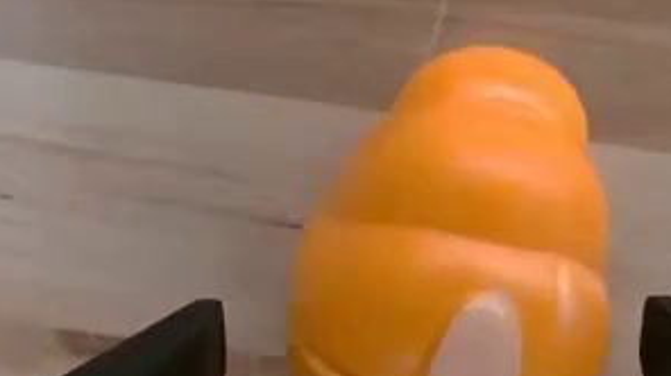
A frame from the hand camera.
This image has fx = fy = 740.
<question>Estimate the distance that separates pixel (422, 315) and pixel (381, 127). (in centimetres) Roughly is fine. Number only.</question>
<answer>3</answer>
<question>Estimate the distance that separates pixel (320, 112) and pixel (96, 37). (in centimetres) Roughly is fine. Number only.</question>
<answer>3</answer>
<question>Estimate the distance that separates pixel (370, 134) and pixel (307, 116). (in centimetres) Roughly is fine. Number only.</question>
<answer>1</answer>
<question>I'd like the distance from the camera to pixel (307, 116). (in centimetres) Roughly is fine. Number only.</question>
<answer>11</answer>
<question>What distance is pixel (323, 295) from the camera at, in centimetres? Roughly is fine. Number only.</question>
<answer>9</answer>
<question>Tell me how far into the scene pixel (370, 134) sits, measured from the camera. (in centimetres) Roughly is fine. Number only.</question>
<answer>11</answer>
